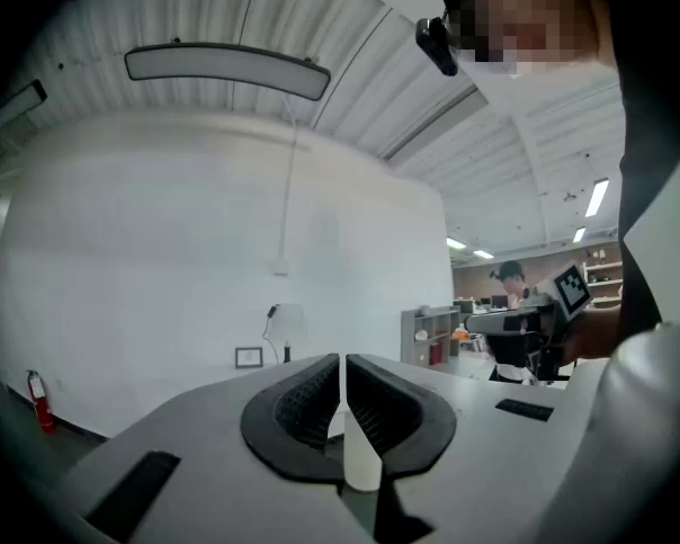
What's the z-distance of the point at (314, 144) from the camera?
124.7 cm
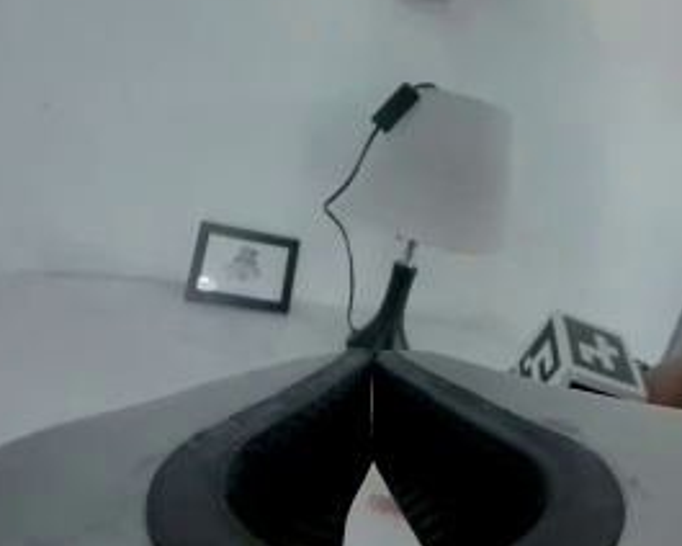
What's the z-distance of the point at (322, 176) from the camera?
57.9 cm
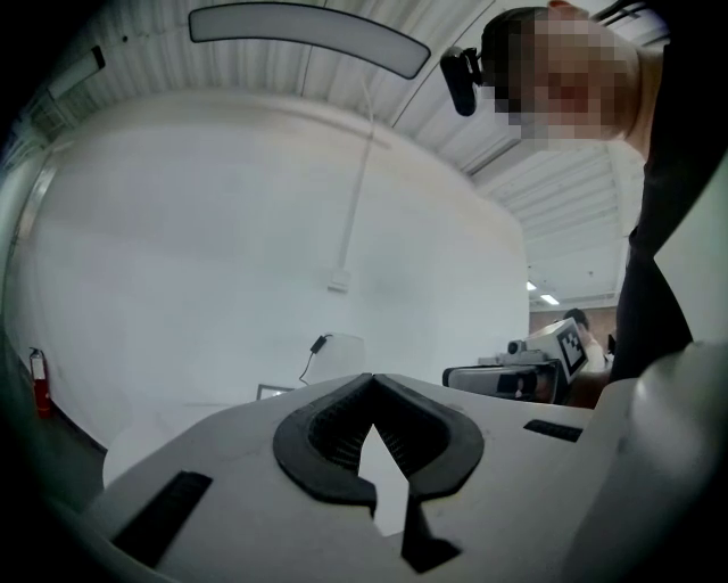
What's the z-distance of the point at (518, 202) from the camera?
141.3 cm
